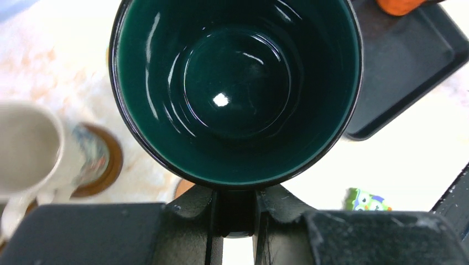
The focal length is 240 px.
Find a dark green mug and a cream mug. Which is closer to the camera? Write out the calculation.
Dark green mug: at (236, 71), depth: about 13.8 cm
Cream mug: at (38, 171), depth: about 27.9 cm
Compare the depths: 13.8 < 27.9
Closer to the camera: dark green mug
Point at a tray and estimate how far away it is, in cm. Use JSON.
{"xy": [416, 42], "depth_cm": 47.9}
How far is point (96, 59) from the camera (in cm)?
38.5
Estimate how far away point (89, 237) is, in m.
0.031
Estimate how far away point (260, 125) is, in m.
0.139
